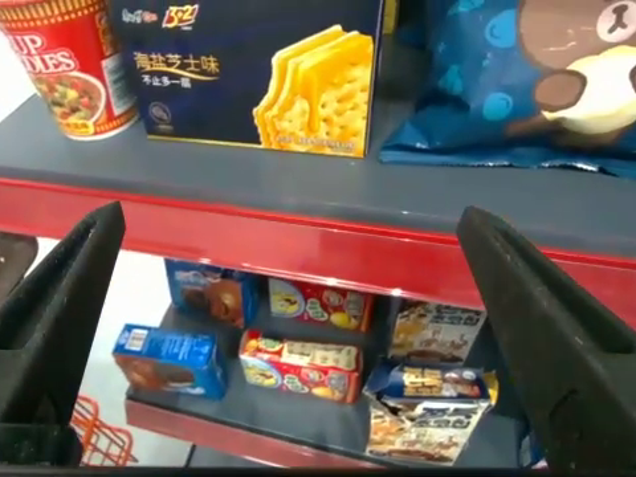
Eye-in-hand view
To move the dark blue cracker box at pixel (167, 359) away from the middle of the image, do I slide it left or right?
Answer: Left.
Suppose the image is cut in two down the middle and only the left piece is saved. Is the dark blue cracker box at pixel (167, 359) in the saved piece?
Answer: Yes.
